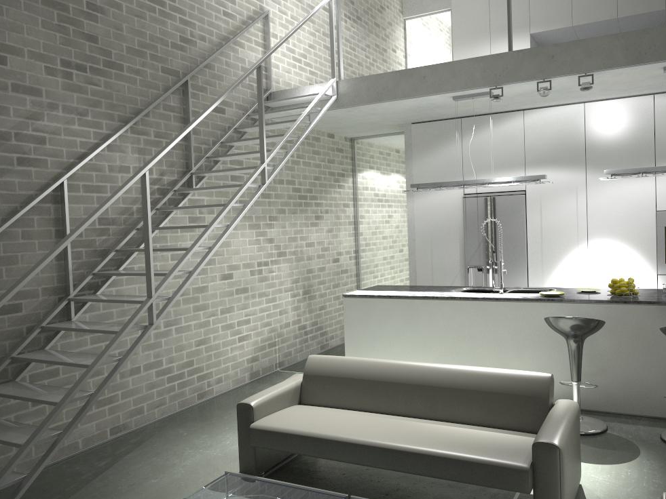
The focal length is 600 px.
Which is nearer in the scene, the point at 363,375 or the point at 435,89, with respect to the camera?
the point at 363,375

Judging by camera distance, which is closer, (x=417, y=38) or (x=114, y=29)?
(x=114, y=29)

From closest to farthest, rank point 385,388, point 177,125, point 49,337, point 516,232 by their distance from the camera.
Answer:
1. point 385,388
2. point 49,337
3. point 177,125
4. point 516,232

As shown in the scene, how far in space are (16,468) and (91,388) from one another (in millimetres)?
775

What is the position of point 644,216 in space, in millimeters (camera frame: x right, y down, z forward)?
(3426, -362, 6605)

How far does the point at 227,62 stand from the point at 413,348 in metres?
3.57

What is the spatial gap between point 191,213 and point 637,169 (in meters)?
4.21

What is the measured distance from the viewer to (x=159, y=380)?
549cm

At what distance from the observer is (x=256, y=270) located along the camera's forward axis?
6839 mm

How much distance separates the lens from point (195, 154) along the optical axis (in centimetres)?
596

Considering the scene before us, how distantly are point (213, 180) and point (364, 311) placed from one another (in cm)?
206

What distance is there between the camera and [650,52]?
518cm

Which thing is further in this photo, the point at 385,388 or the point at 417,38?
the point at 417,38

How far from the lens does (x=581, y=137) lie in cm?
687

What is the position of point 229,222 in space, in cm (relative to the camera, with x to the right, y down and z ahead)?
(-111, -29, 641)

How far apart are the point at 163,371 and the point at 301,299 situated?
2457mm

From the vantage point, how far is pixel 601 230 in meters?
6.82

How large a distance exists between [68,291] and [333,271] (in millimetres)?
4311

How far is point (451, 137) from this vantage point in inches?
299

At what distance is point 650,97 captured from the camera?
6.51 meters

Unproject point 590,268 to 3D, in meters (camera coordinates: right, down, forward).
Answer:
(2.96, 0.21, 6.90)

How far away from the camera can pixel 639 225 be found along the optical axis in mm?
6636

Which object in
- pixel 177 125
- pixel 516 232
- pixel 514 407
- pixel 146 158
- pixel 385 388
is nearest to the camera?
pixel 514 407
